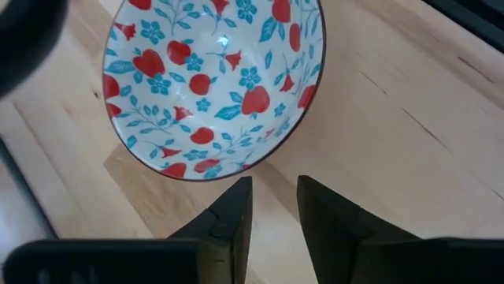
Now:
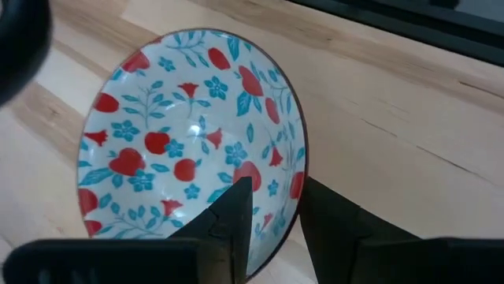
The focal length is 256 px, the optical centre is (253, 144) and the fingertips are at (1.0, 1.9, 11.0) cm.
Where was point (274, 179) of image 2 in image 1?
[282, 103]
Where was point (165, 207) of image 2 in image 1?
[176, 113]
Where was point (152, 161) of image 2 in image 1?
[171, 69]
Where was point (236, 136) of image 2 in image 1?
[254, 61]
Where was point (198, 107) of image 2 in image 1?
[224, 26]
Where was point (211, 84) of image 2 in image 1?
[241, 4]
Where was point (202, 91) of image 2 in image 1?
[231, 10]
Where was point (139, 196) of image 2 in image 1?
[155, 96]
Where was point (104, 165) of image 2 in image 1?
[128, 59]
